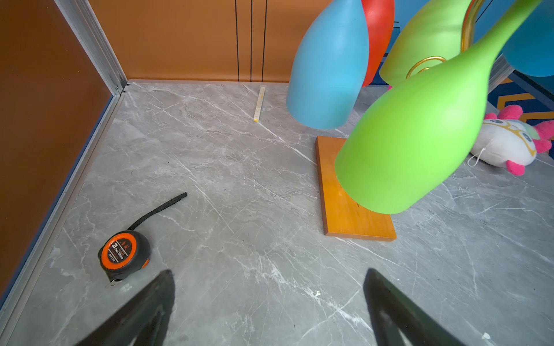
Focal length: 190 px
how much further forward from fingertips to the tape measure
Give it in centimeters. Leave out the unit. 13.0
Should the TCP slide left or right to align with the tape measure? left
